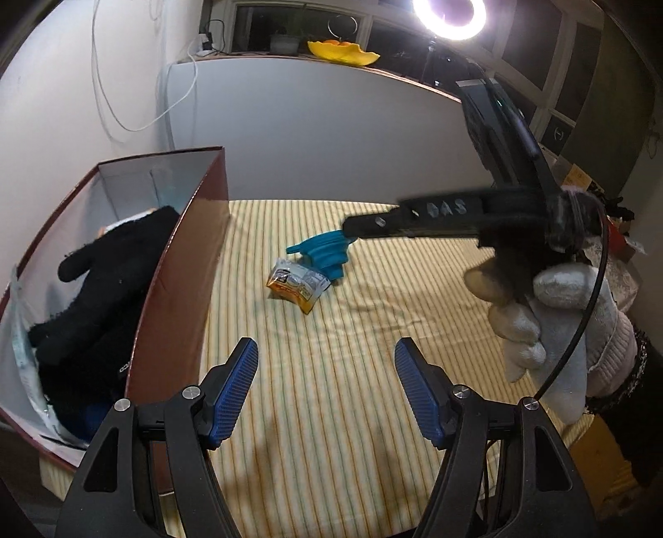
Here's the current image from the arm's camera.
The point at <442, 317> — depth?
26.4 cm from the camera.
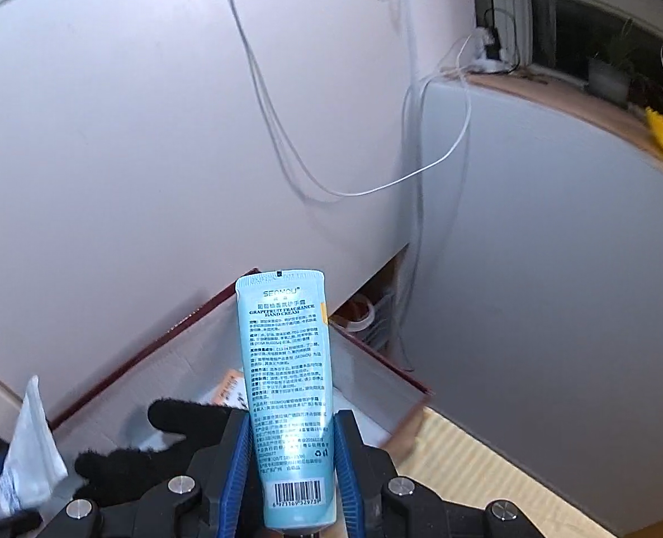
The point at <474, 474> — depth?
23.5 cm from the camera.
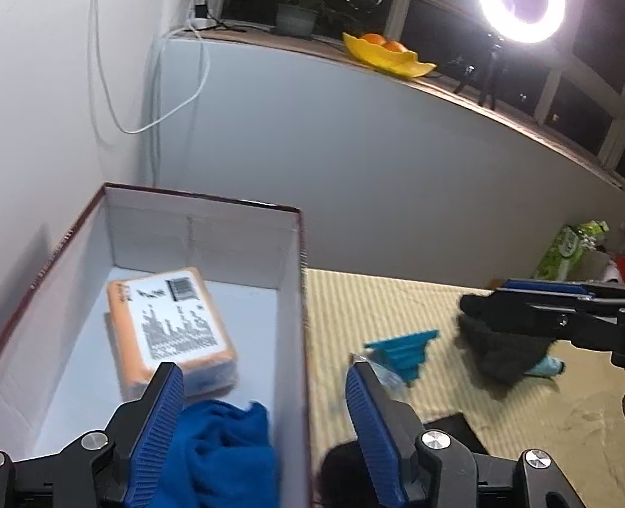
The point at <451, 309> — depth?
44.2 cm from the camera.
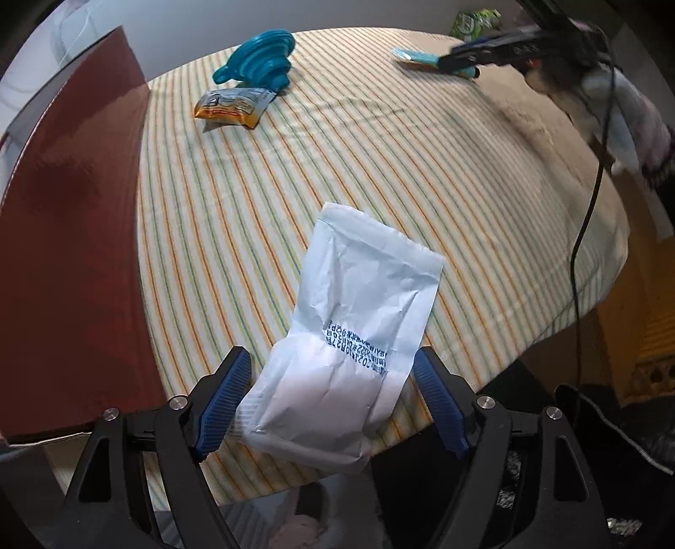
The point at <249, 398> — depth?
9.8 cm from the camera.
